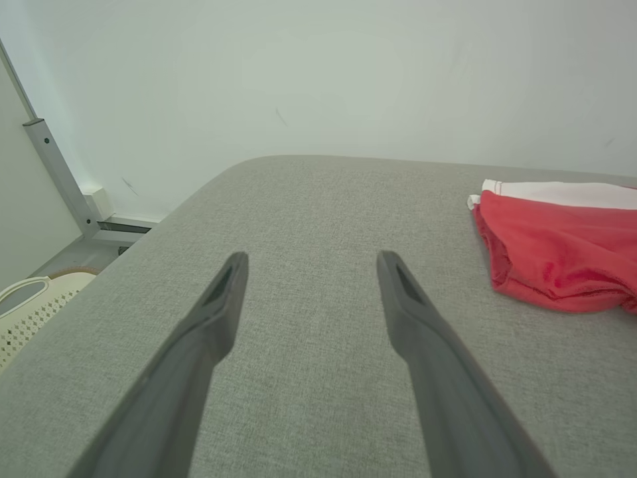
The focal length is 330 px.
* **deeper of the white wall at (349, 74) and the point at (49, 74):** point at (49, 74)
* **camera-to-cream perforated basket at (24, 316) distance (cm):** 60
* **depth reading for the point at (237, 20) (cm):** 60
